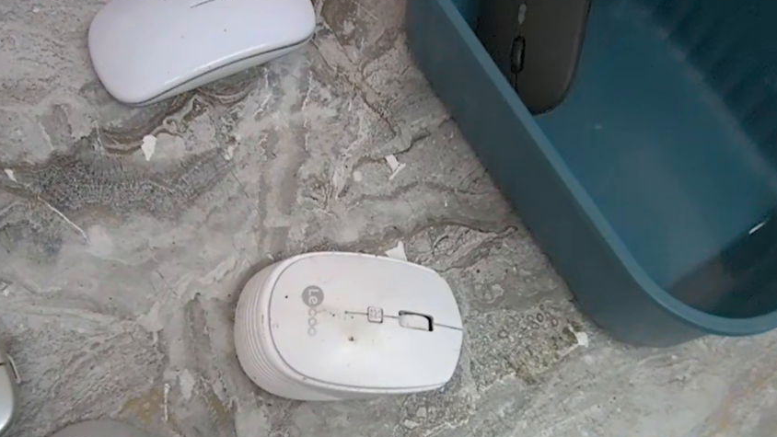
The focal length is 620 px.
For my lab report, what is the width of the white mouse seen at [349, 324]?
Around 5.6 centimetres.
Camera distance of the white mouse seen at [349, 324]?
Around 25.0 centimetres.
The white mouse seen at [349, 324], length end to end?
Around 9.4 centimetres.
